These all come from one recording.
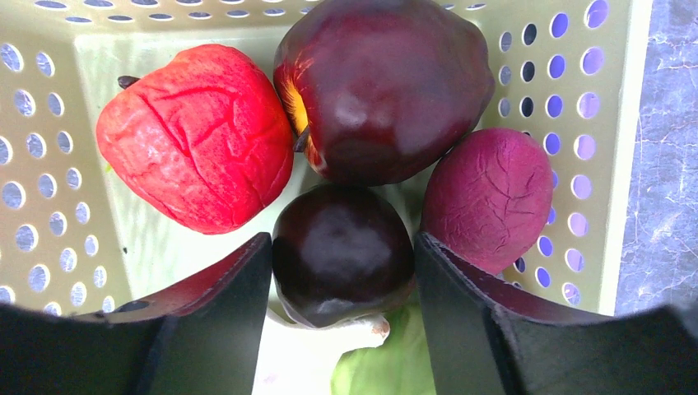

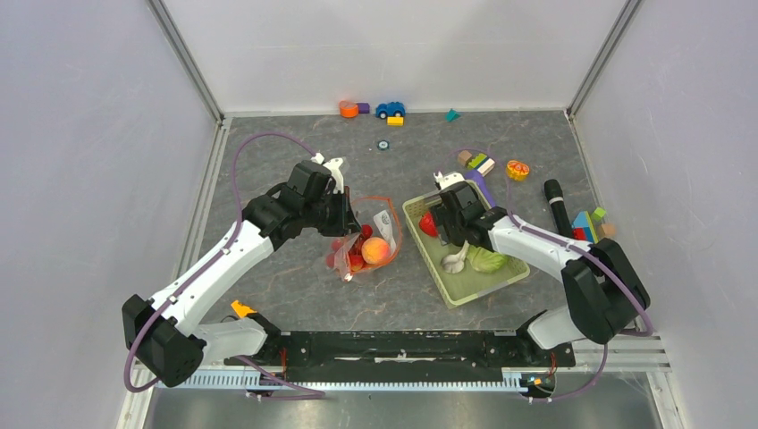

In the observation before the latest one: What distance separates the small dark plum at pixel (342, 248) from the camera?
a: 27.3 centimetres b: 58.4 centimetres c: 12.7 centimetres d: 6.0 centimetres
c
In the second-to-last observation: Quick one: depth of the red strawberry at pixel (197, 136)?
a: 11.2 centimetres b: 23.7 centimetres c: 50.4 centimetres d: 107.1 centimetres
a
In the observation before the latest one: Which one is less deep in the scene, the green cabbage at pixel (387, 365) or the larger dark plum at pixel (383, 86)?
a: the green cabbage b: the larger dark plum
b
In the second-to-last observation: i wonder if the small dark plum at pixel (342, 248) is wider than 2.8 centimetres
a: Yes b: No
a
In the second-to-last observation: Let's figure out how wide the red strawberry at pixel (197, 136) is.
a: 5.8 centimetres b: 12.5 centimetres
a
